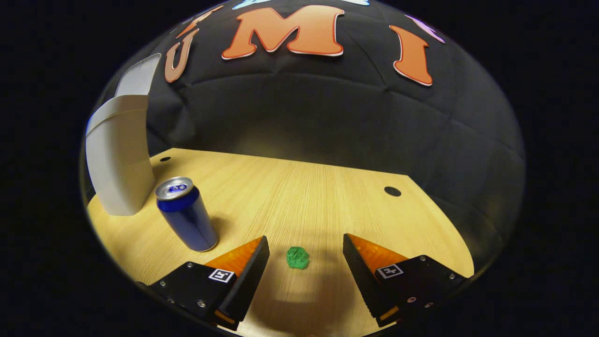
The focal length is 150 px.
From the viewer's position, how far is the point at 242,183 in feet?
1.135

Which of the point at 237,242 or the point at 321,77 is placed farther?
the point at 321,77

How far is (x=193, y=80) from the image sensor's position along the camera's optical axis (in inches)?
12.91

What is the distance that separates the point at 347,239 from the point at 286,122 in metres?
0.377

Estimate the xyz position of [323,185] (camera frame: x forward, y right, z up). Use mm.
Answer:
(373, 58, -37)

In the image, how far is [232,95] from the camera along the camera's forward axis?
366 millimetres

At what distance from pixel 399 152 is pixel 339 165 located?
21.5cm

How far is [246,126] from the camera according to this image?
43.1 centimetres

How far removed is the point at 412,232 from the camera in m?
0.212

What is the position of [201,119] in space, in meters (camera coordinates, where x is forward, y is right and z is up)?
(0.430, -0.364, 0.220)

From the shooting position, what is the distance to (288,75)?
1.037 feet

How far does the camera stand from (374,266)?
0.077m

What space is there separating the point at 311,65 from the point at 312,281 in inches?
19.52

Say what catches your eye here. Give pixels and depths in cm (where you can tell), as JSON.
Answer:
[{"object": "blue pop can", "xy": [186, 215], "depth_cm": 11.7}, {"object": "wooden desk", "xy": [299, 196], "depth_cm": 32.2}, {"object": "small green crumpled paper ball", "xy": [297, 258], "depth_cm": 16.0}, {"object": "bin", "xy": [121, 156]}]

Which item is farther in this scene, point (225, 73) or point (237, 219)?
point (225, 73)

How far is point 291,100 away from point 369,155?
304 millimetres

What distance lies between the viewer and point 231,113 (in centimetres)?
40.5

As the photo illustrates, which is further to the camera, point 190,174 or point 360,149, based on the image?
point 360,149
